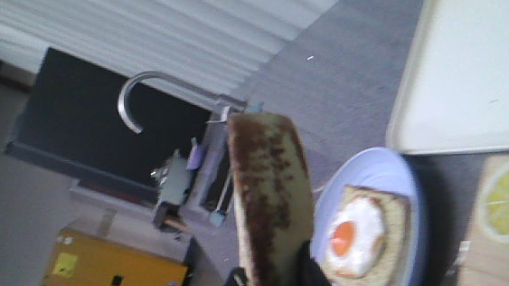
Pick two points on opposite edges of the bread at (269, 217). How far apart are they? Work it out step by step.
Physical size ≈ 1.9 cm
Edges: (236, 221), (313, 213)
Size in the image = sqrt((313 - 236)^2 + (221 - 213)^2) = 77 px
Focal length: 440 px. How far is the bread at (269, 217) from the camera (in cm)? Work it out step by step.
Depth = focal length * physical size / size in the image = 440 * 1.9 / 77 = 10.9 cm
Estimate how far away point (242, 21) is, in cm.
114.0
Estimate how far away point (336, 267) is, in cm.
44.9
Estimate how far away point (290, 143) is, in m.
0.112
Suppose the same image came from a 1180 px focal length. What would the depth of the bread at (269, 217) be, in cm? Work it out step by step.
Depth = focal length * physical size / size in the image = 1180 * 1.9 / 77 = 29.1 cm
